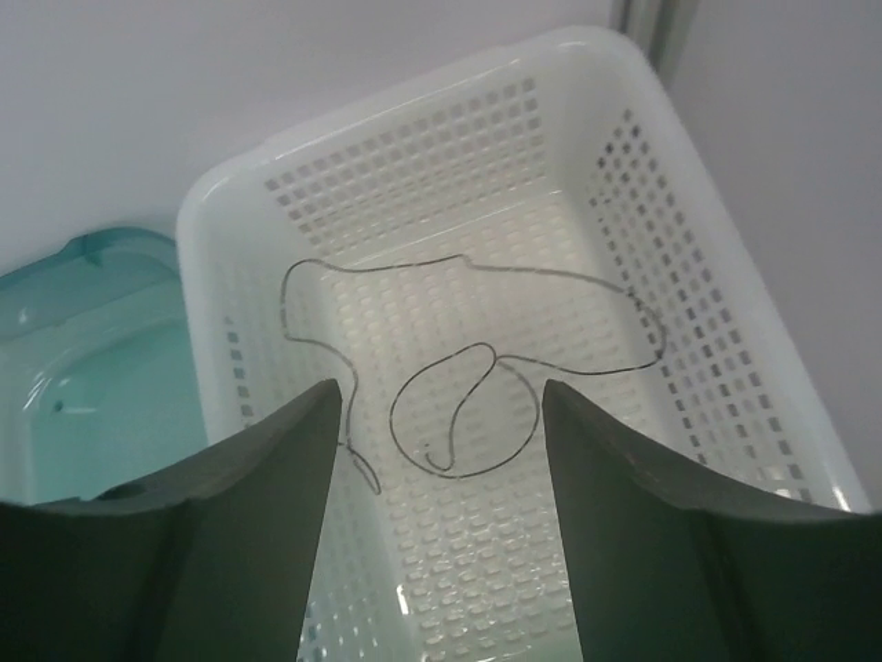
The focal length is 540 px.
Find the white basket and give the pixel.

(415, 131)

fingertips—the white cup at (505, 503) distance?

no white cup visible

